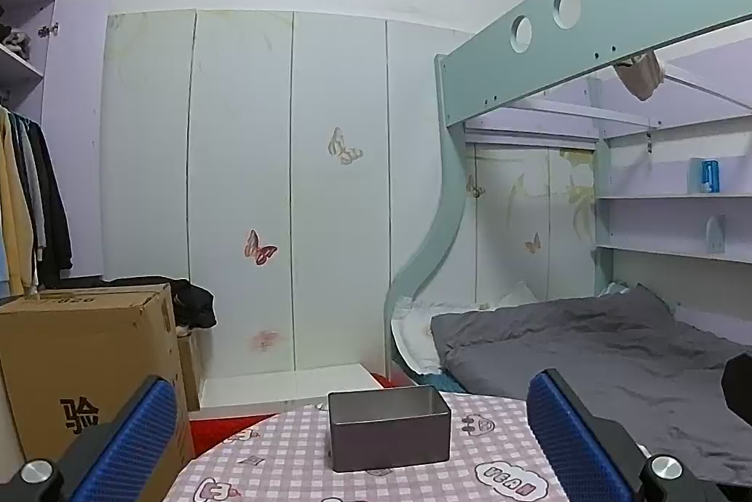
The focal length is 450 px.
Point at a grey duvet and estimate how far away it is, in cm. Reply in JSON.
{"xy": [642, 370], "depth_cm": 109.7}
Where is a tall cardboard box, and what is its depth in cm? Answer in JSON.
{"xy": [76, 353], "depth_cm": 88.0}
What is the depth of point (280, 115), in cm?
166.1
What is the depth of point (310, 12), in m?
1.662
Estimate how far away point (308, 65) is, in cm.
167.4
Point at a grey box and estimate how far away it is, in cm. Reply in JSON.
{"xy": [379, 429], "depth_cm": 48.1}
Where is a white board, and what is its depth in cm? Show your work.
Position in the image: (339, 54)
Edges: (292, 193), (389, 192)
Size in the image = √((389 − 292)² + (193 − 192)²) = 97 px
Actual size ≈ 38.2 cm
Distance from the camera = focal length × actual size ÷ size in the image = 450 × 38.2 ÷ 97 = 177.2 cm
